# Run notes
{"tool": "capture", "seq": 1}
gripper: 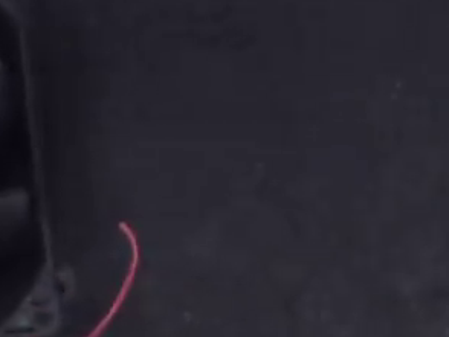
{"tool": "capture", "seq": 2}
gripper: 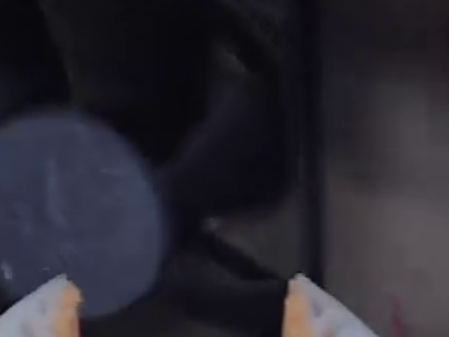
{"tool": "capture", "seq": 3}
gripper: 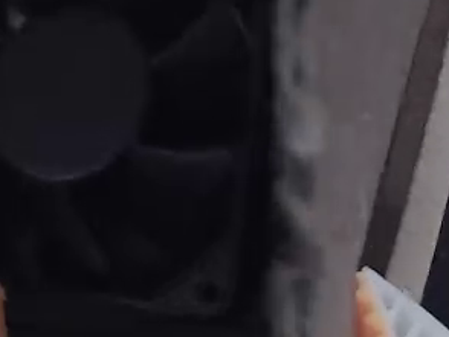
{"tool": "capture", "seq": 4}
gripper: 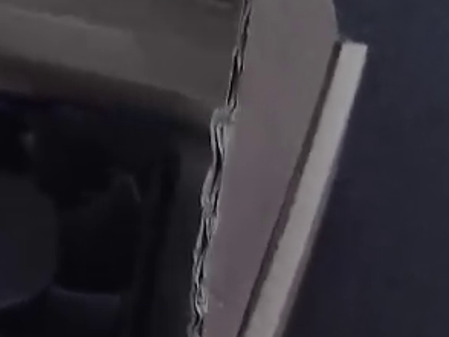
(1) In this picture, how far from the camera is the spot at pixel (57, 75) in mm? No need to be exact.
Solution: The camera is 294 mm from the spot at pixel (57, 75).
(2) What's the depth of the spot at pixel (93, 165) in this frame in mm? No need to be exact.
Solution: That's 273 mm.
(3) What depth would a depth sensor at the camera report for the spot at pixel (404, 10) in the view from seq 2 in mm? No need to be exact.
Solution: Close to 160 mm.
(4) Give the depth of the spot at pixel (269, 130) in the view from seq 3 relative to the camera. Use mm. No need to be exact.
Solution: 204 mm, roughly.
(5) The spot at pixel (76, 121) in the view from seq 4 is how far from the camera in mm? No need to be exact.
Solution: Its depth is about 275 mm.
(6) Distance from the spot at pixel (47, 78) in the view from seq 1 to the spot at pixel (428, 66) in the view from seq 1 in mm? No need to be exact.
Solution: Somewhere around 106 mm.
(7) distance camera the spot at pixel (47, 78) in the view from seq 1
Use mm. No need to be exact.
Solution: About 224 mm.
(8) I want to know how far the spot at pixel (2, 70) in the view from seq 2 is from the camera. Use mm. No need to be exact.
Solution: 148 mm.
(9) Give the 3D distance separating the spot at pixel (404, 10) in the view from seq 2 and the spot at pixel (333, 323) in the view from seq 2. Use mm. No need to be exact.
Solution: My estimate is 67 mm.
